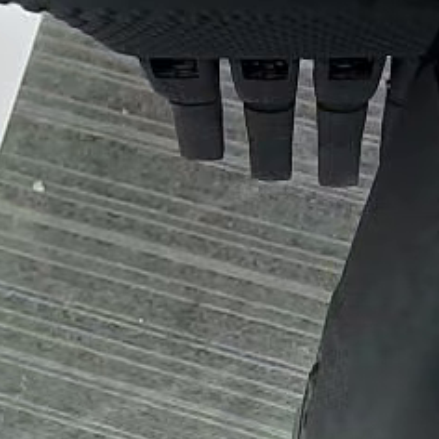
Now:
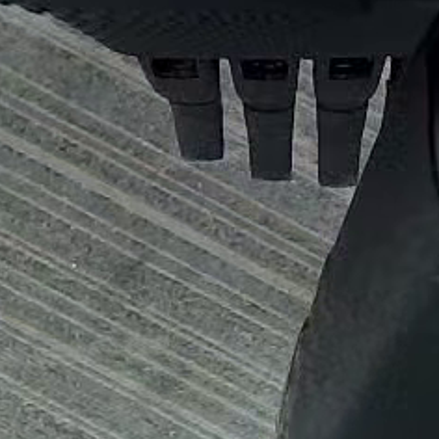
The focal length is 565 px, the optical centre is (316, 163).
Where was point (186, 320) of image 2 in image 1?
[248, 347]
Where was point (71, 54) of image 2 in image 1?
[95, 137]
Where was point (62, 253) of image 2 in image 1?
[129, 312]
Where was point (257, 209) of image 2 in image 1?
[286, 233]
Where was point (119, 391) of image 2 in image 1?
[205, 420]
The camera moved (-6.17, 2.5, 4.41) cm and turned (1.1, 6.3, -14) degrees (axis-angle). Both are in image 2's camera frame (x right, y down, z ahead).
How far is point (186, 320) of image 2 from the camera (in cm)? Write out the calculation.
In image 1: (248, 347)
Lens distortion: small
With the camera's turn undone = (248, 347) rotated by (-1.1, -6.3, 14) degrees = (138, 333)
Disparity in x = 138 − 186 = -48 px
Pixels from centre = 138 − 316 = -178 px
Depth = (focal length × move right − pixels from centre × move ahead) ÷ disparity = (565 × (-6.17) − (-178) × 4.41) ÷ (-48) = (-3486.05 − (-784.98)) ÷ (-48) = -2701.07 ÷ (-48) = 56.3 cm
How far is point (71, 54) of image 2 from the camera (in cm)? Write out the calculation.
In image 1: (95, 137)
Lens distortion: small
With the camera's turn undone = (95, 137) rotated by (-1.1, -6.3, 14) degrees = (33, 84)
Disparity in x = 33 − 71 = -38 px
Pixels from centre = 33 − 316 = -283 px
Depth = (focal length × move right − pixels from centre × move ahead) ÷ disparity = (565 × (-6.17) − (-283) × 4.41) ÷ (-38) = (-3486.05 − (-1248.03)) ÷ (-38) = -2238.02 ÷ (-38) = 58.9 cm
